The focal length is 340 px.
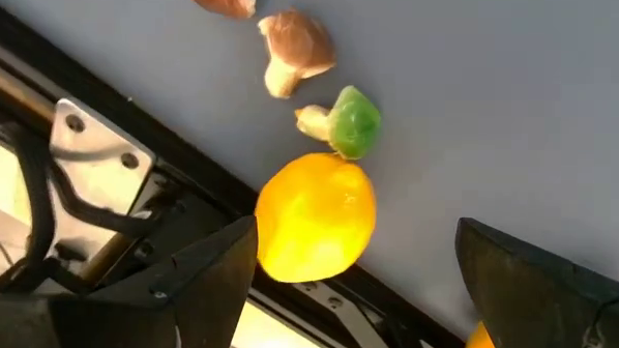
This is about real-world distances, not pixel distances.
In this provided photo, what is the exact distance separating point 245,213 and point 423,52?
11.8cm

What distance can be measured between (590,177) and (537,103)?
46 millimetres

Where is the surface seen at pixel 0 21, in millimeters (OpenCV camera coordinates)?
(-145, -72, 159)

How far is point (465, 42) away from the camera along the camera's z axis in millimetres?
126

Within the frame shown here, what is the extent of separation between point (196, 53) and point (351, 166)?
89 millimetres

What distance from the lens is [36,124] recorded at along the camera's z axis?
189mm

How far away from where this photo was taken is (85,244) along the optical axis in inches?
9.10

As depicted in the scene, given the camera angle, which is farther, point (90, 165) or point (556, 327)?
point (90, 165)

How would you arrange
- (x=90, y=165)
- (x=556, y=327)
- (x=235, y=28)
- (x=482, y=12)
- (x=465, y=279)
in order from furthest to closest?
(x=90, y=165)
(x=235, y=28)
(x=482, y=12)
(x=465, y=279)
(x=556, y=327)

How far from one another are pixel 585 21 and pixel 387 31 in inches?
2.64

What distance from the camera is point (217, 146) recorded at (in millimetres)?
181

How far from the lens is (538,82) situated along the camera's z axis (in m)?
0.127

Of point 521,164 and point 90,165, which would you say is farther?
point 90,165

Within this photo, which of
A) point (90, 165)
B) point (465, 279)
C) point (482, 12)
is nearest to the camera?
point (465, 279)

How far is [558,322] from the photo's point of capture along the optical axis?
0.065 m

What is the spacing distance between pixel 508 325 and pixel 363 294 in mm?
130

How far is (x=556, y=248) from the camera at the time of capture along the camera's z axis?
0.557 ft

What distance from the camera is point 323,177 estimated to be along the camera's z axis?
0.130 metres

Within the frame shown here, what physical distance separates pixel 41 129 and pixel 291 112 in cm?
14.5

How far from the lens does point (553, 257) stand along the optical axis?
7.6 cm

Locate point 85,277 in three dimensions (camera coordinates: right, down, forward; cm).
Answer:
(-9.5, 4.4, 14.3)

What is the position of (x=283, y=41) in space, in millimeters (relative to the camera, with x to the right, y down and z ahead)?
(-10, -48, 122)

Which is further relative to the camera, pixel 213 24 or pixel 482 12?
pixel 213 24
